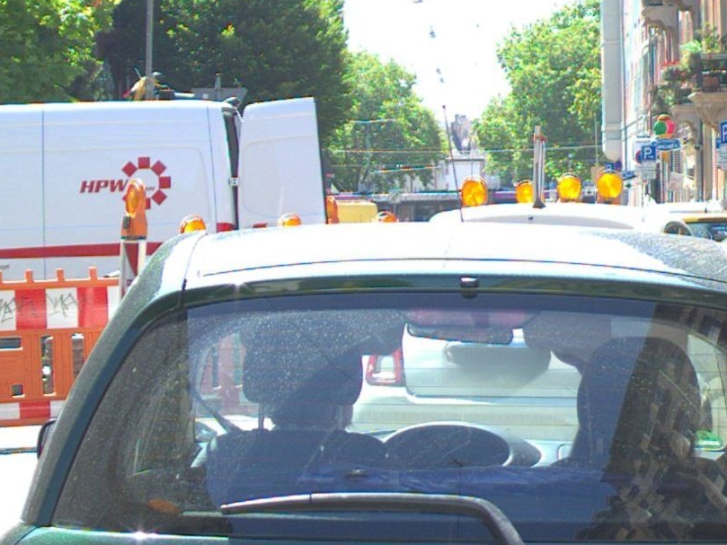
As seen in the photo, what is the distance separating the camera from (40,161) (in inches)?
1218

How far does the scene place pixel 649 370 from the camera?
18.3 ft

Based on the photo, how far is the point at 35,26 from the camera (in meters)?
40.2

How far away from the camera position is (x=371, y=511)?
4.73 m

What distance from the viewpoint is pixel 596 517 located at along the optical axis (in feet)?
15.8

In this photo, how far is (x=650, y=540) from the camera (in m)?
4.68

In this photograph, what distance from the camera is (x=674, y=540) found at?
4668 mm

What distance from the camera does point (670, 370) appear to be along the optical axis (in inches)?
218

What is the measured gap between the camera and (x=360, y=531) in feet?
15.6
